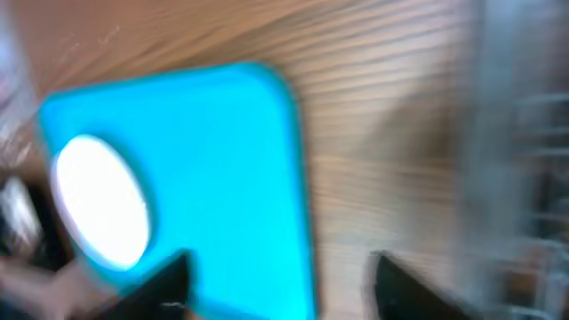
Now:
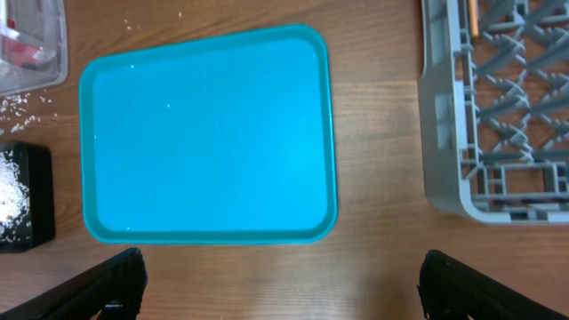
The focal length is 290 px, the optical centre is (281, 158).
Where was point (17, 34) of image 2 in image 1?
out of view
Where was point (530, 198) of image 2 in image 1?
out of view
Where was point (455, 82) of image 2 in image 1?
out of view
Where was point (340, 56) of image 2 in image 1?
[323, 114]
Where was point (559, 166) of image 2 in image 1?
out of view
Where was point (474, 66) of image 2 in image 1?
out of view
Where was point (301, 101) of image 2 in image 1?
[269, 176]
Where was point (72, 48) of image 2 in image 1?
[32, 72]
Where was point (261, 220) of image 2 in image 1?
[237, 300]
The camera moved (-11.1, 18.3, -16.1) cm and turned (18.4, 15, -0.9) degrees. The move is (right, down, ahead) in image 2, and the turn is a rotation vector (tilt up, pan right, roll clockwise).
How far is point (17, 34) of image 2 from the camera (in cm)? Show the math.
Match in image 1: out of view, so can't triangulate
Estimated depth ≈ 43.0 cm
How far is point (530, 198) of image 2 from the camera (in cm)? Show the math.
Match in image 1: out of view, so can't triangulate
Estimated depth ≈ 33.9 cm
